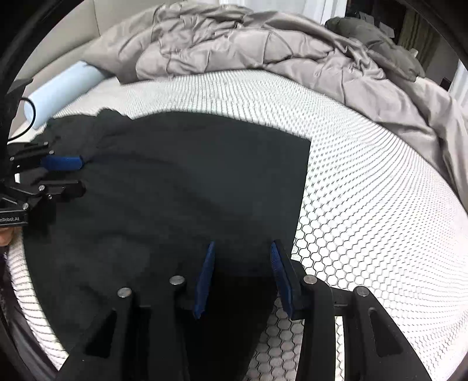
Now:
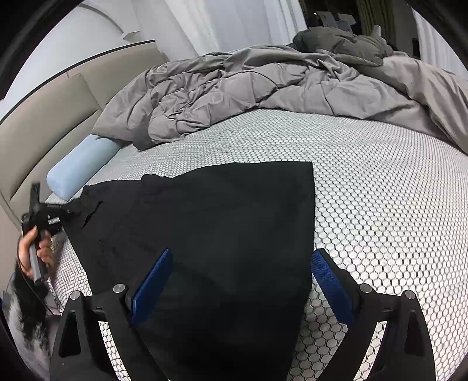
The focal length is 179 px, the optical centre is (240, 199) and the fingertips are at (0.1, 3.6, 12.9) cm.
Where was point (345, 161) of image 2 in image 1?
[348, 155]
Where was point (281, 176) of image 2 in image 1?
[270, 144]
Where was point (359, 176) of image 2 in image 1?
[357, 176]
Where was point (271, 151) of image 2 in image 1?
[263, 115]
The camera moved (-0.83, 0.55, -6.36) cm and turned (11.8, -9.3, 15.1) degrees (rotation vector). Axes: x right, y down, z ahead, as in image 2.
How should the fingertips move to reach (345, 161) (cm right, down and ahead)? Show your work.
Same point in image 1: (348, 155)
Lens distortion: too large to triangulate
Depth by eye ≈ 27.7 cm
Right of the camera ≈ 18.8 cm
Down from the camera ≈ -6.9 cm
Offset = (right, down, depth) - fingertips = (18.8, -6.9, 27.7) - (0.1, 3.6, 12.9) = (18.7, -10.5, 14.8) cm
Is that point where the fingertips would close? no
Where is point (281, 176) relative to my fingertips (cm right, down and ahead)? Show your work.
Same point in image 1: (270, 144)
Lens distortion: small
With the camera's turn undone = (270, 144) rotated by (-11.8, 9.3, -15.1) degrees = (288, 171)
Shift in x = 288 - 281 = 7 px, too small to triangulate
Depth by eye ≈ 24.3 cm
Right of the camera ≈ 5.7 cm
Down from the camera ≈ -3.2 cm
Offset = (right, down, depth) - fingertips = (5.7, -3.2, 24.3) - (0.1, 3.6, 12.9) = (5.6, -6.8, 11.4) cm
Is that point where the fingertips would close? no
